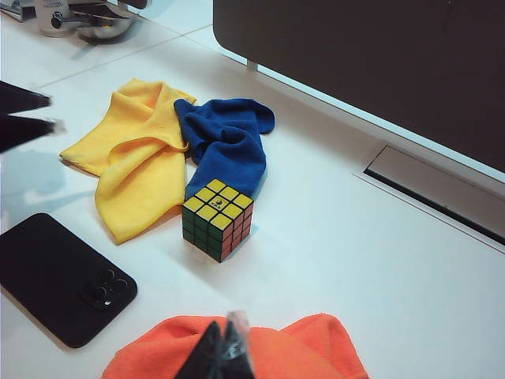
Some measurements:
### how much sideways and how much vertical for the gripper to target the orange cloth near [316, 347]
5.8 cm right, 20.6 cm down

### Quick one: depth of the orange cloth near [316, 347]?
32.0 cm

